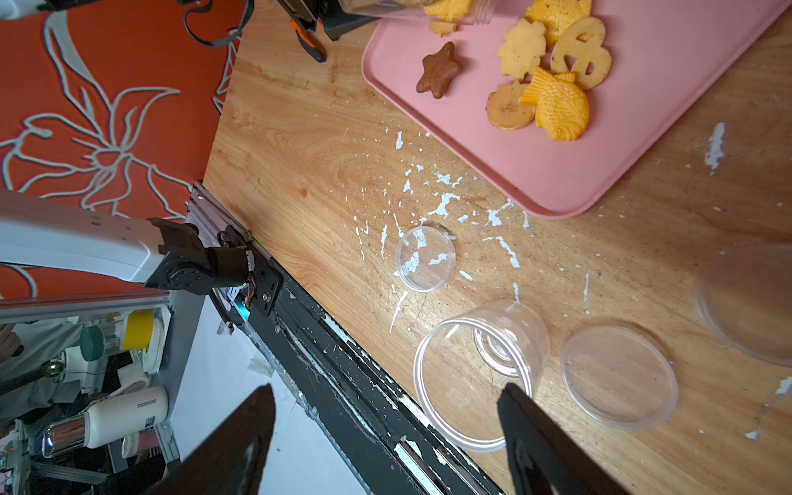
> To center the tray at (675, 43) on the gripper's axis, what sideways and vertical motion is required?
right 201 millimetres, up 117 millimetres
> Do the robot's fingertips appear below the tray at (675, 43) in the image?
yes
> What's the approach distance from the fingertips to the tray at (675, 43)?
171 millimetres
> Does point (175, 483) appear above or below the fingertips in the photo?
below
